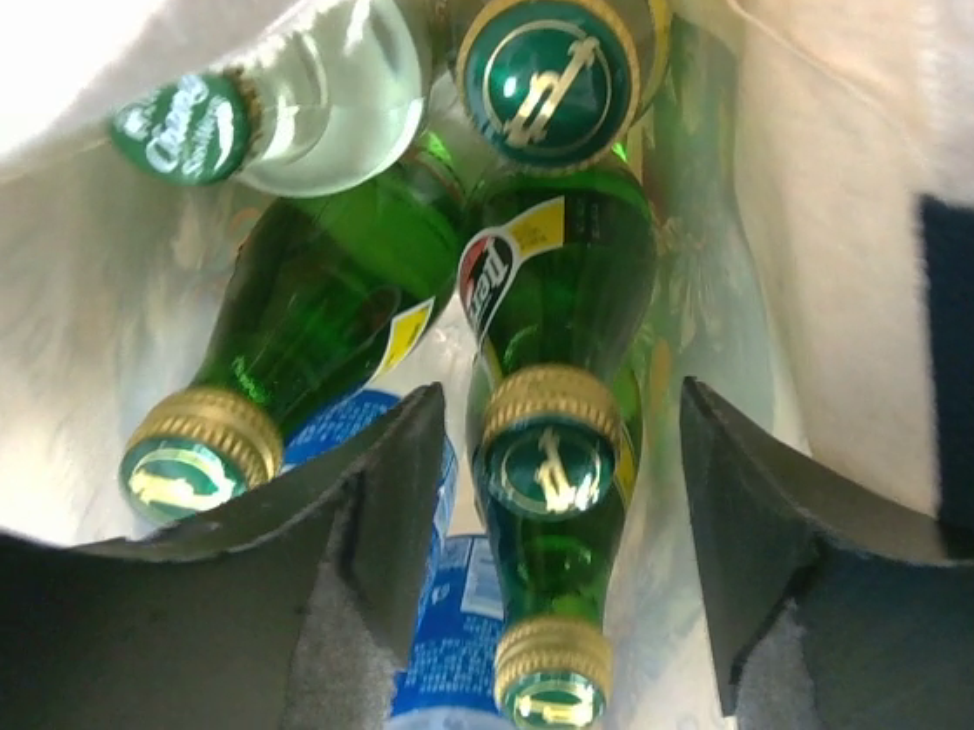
Q: Say which is more distant from the camera: the blue label at x=443, y=690 or the Chang bottle at x=319, y=110.
A: The blue label
Q: Verify: width of the green Perrier bottle at x=342, y=277 > 9 cm? (Y/N)
A: N
Q: distance the Chang bottle at x=319, y=110 and the green Perrier bottle at x=342, y=277
A: 5.3 cm
